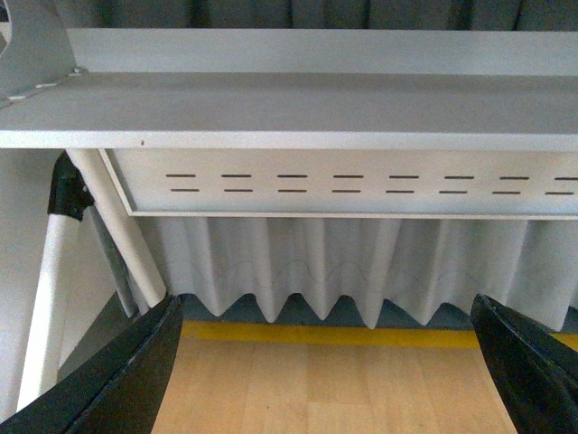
Camera-to-point at (349, 358) range? In cm, please.
75.4cm

How far from the camera would you say the point at (151, 278) is? In cm, please.
68.9cm

How far is the point at (197, 292) to the point at (349, 358)? In cm, please.
35.5cm

